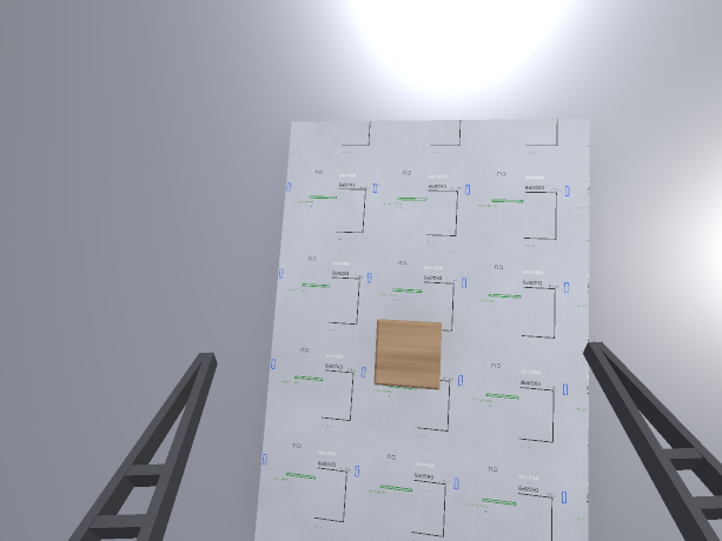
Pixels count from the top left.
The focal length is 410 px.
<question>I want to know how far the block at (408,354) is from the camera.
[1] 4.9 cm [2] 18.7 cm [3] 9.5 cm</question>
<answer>2</answer>
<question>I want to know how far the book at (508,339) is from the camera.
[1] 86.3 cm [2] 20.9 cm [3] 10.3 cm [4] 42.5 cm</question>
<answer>2</answer>
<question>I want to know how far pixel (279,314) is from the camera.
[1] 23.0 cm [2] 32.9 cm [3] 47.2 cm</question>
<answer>1</answer>
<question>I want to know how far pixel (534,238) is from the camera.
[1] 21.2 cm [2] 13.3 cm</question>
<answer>1</answer>
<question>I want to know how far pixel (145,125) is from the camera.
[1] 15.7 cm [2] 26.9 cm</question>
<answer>2</answer>
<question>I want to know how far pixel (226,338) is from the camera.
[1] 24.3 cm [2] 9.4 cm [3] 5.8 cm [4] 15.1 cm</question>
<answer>1</answer>
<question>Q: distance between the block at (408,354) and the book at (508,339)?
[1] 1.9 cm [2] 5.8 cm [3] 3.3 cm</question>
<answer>2</answer>
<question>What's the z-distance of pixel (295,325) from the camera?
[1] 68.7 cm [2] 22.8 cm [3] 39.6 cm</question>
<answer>2</answer>
